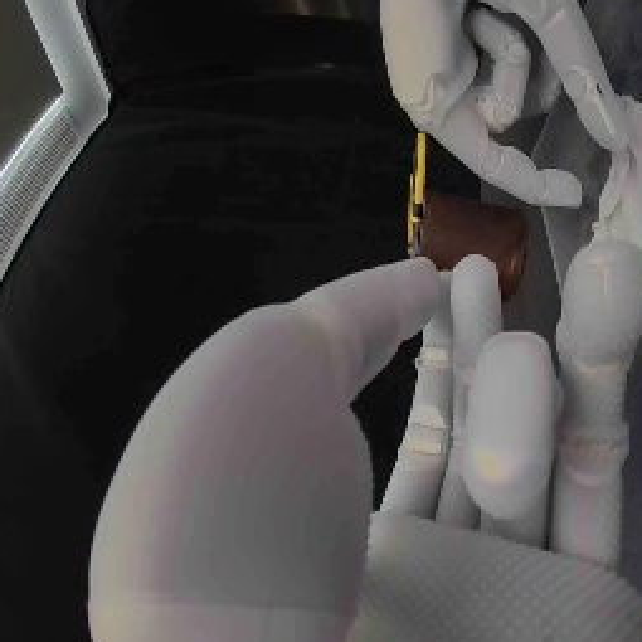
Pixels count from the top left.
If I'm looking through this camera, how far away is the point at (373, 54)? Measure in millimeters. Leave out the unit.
1049
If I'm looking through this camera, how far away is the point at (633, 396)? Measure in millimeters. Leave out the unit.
131
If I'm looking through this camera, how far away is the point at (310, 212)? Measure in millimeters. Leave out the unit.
999
